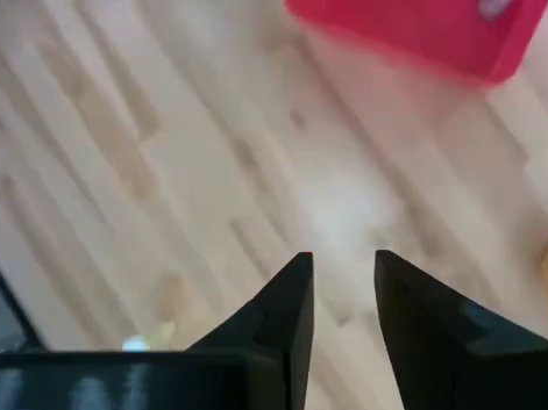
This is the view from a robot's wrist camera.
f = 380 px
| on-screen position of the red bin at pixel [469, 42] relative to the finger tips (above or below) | above |
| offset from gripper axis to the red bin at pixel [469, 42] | right: 12 centimeters, up: 8 centimeters |
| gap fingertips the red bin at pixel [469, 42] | 30 centimeters |
